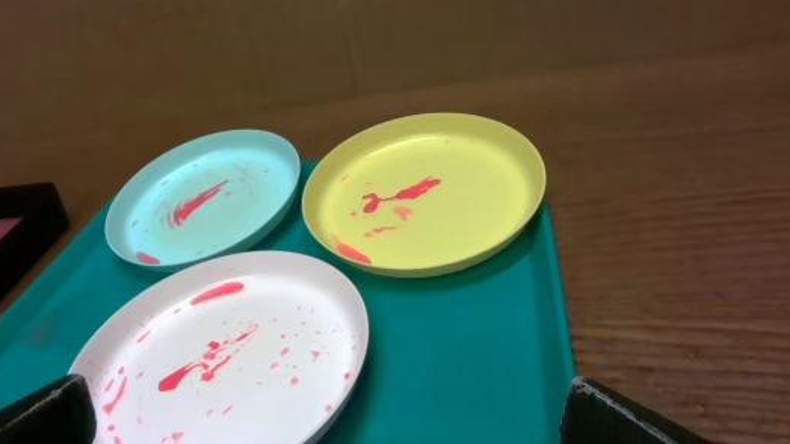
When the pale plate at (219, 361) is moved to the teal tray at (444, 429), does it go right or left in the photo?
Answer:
right
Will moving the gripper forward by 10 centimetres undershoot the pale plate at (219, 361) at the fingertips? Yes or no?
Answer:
yes
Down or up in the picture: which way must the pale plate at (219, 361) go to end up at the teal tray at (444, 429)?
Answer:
down
